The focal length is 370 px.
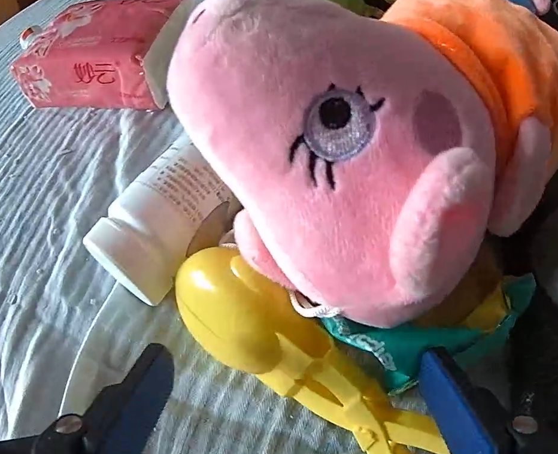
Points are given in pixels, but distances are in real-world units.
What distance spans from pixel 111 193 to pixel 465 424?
199mm

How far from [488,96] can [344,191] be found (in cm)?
6.2

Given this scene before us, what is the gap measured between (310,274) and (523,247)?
0.126m

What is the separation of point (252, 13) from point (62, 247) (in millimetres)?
164

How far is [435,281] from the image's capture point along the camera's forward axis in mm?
81

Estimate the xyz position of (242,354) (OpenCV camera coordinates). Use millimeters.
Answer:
(-13, 43, 119)

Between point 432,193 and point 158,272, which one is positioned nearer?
point 432,193

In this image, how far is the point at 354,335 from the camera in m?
0.110

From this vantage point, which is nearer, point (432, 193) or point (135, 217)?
point (432, 193)

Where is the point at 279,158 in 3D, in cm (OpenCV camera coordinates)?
(0.0, -1.5, 8.0)

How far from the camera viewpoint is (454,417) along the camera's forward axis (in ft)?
0.259

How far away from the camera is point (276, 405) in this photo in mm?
143

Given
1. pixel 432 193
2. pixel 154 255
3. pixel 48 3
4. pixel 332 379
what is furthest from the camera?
pixel 48 3

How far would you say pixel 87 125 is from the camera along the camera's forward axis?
0.732 ft

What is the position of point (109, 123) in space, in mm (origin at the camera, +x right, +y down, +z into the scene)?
(-115, -71, 224)

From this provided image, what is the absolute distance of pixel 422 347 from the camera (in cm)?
10.8

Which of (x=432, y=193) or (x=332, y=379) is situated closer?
(x=432, y=193)

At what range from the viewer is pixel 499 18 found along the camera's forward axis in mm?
108

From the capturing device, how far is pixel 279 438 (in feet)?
0.446

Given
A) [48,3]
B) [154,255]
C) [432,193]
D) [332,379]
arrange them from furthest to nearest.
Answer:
[48,3], [154,255], [332,379], [432,193]

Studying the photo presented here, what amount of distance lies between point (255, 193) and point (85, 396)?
127mm

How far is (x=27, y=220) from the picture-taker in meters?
0.184

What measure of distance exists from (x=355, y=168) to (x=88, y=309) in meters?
0.147
